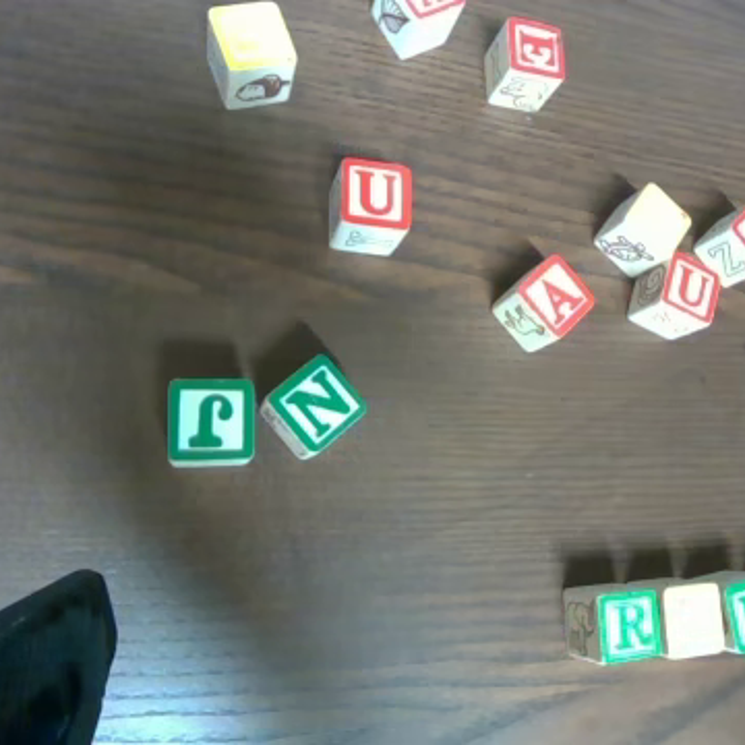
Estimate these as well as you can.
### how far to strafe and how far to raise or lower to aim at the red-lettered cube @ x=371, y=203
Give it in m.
Left: 0.026 meters, then up: 0.011 meters.

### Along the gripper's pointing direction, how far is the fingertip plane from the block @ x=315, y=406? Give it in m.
About 0.158 meters.

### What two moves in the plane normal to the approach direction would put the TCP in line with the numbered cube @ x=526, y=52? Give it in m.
Right: 0.046 meters, then up: 0.069 meters.

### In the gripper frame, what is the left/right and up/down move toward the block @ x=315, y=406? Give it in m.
Left: 0.045 meters, then down: 0.054 meters.

